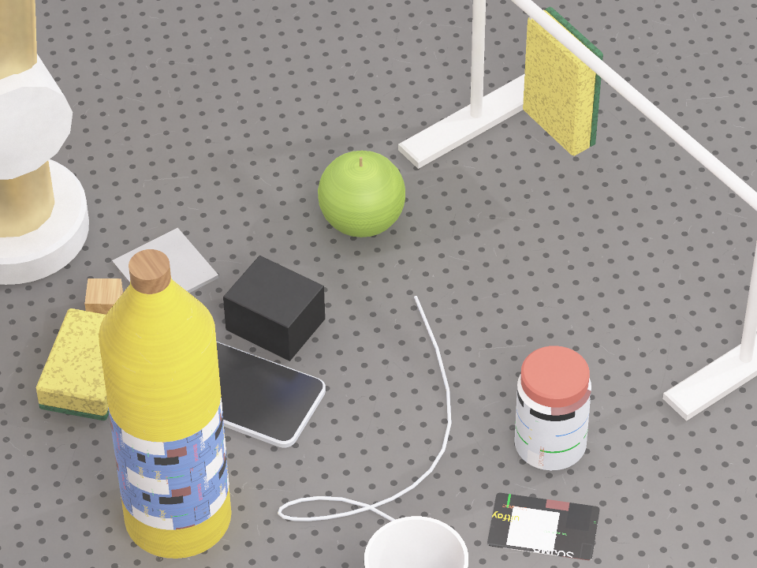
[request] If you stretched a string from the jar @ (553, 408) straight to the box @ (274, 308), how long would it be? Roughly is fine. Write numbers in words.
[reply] twenty-seven centimetres
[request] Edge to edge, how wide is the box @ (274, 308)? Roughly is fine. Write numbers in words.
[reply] eight centimetres
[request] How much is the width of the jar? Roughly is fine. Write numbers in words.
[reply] six centimetres
